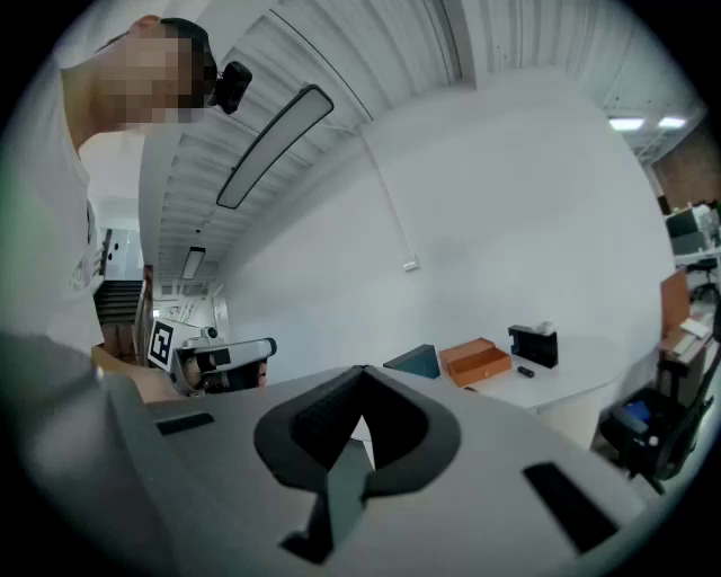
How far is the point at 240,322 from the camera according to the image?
2.246 meters

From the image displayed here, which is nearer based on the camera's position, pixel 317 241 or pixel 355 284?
pixel 355 284

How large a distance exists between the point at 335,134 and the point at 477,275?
1522 millimetres

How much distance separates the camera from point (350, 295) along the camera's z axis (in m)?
1.189

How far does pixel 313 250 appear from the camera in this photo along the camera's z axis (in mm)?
1365

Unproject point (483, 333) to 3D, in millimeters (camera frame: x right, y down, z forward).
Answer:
(647, 242, 769)

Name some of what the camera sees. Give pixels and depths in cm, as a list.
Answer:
- orange box (481, 362): 63.5 cm

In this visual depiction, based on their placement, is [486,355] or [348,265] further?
[348,265]

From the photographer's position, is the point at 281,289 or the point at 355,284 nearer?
the point at 355,284

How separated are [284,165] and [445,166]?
1394 mm

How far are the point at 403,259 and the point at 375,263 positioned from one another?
202 mm

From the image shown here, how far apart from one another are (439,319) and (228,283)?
125.31 inches

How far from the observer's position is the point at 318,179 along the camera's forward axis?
4.392 feet

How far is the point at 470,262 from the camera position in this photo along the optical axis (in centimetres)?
80.1

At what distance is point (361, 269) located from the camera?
1.141 m

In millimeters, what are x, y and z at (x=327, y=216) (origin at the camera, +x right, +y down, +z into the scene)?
(-271, -561, 1285)

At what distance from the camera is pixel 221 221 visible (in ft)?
5.735

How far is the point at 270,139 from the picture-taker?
74.7 centimetres
